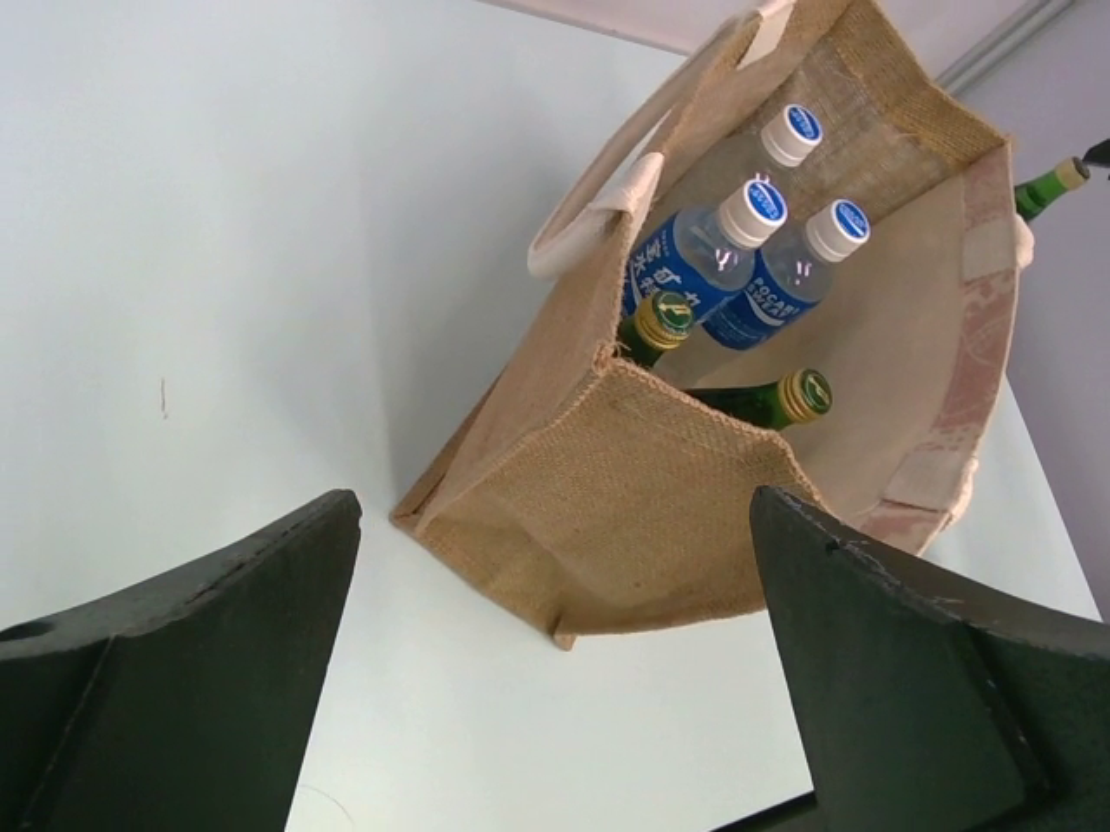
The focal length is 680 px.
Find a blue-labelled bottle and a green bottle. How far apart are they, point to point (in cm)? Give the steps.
Blue-labelled bottle: at (699, 255), depth ≈ 38.1 cm
Green bottle: at (661, 321), depth ≈ 32.9 cm
Difference across the image ≈ 5.3 cm
Depth difference = 38.1 − 32.9 = 5.2 cm
Distance = √(difference across the image² + depth difference²) = √(5.3² + 5.2²) = 7.4 cm
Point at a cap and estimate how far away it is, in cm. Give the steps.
Position in the image: (753, 212)
Edge pixels: (727, 237), (777, 191)
Size in the image = √((777 − 727)² + (237 − 191)²) = 68 px
Real size ≈ 3.6 cm
Depth = focal length × real size / size in the image = 680 × 3.6 / 68 = 36.0 cm
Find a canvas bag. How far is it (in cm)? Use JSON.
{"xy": [587, 494], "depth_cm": 30.2}
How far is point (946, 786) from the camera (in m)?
0.076
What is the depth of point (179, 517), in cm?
37.7
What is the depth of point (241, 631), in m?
0.096
